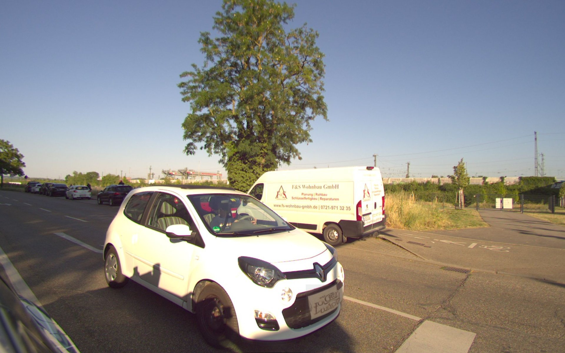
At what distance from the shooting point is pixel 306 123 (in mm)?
25262

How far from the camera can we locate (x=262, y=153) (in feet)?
70.8

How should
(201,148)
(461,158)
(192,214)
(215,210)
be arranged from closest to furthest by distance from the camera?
1. (215,210)
2. (192,214)
3. (201,148)
4. (461,158)

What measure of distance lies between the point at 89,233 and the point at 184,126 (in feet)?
38.3

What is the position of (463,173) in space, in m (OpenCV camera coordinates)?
(20.75, -0.16, 32.78)

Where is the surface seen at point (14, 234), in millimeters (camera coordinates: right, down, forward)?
(-7591, 1643, 8469)

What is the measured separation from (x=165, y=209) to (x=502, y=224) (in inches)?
704

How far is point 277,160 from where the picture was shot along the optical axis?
22.9m

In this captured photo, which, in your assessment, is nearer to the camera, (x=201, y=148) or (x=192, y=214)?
(x=192, y=214)

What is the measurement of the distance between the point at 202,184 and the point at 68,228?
26.7 feet

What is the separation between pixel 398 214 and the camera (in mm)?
13050

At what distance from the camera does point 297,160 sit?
22.0m

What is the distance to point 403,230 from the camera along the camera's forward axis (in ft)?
39.0

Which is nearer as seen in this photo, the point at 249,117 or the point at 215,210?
the point at 215,210

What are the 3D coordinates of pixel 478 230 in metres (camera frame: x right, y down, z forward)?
(8.77, 2.35, 12.84)

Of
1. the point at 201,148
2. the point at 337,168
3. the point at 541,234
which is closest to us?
the point at 337,168

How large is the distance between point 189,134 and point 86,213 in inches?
330

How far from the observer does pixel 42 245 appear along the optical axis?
693 centimetres

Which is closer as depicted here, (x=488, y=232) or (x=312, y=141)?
(x=488, y=232)

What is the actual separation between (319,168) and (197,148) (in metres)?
14.7

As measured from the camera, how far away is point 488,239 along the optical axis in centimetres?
1052

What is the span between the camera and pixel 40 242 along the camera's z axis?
7382 mm

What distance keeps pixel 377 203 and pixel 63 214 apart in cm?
1574
